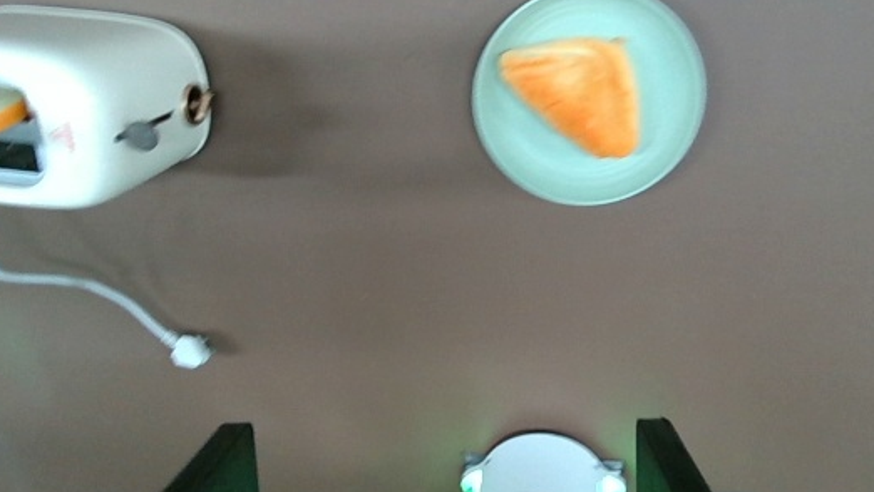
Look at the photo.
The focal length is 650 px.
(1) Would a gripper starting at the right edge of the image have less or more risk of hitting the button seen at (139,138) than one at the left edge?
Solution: Less
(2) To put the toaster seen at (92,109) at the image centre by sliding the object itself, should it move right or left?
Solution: Right
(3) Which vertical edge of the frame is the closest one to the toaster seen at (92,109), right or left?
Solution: Left
